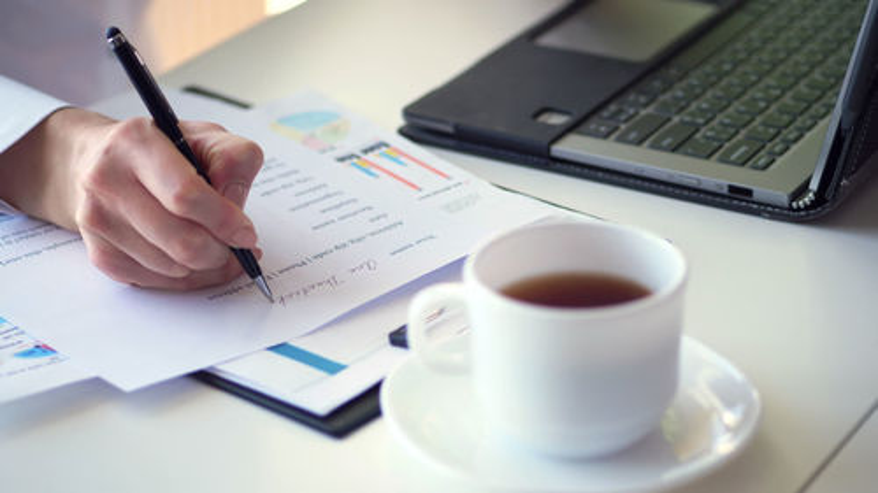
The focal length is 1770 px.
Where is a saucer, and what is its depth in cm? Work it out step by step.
Location: (638, 467)
Endpoints: (392, 432), (754, 428)
Size in pixels = sqrt((754 - 392)^2 + (432 - 428)^2) = 362 px
Actual size ≈ 13.7 cm
Depth = focal length * actual size / size in pixels = 1770 * 13.7 / 362 = 67.0 cm
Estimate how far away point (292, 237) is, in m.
0.851
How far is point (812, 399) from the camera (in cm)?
72.1
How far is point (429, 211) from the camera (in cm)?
86.2
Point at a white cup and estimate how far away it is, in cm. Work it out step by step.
Location: (564, 344)
Endpoints: (410, 330), (676, 344)
Size in pixels = sqrt((676 - 410)^2 + (344 - 330)^2) = 266 px
Actual size ≈ 9.7 cm
Depth = focal length * actual size / size in pixels = 1770 * 9.7 / 266 = 64.5 cm
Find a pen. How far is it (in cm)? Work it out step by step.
Location: (171, 128)
Endpoints: (111, 27), (273, 300)
Size in pixels = sqrt((273 - 111)^2 + (300 - 27)^2) = 317 px
Actual size ≈ 14.4 cm
Depth = focal length * actual size / size in pixels = 1770 * 14.4 / 317 = 80.4 cm
